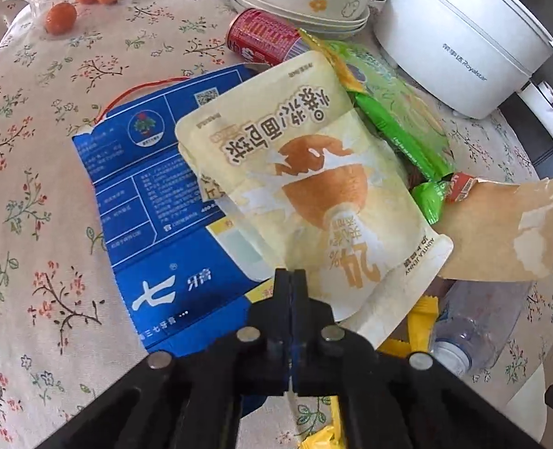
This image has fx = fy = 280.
> Estimate the distance that separates the red can located at 262,37 and the white electric pot located at 463,37. Use cm. A rough figure will do. Just the number.
21
> Report the depth value at the white electric pot located at 463,37. Use cm. A rough figure will do. Just the number.
20
> In this image, is the flattened blue toothpaste box located at 154,203 over 6 cm away from the camera?
Yes
> Estimate how far from the lens the cream bread pouch located at 302,174 is. Use cm. A rough figure will do. Just the number.
13
> Is point 122,28 nearer to the point the photo was taken from than point 508,161?
Yes
> depth of point 346,186
Use cm. A rough figure will do. Just the number.
14
> Give the depth of the red can located at 262,37 relative to the camera. Use cm. A rough figure will do. Just the number.
20
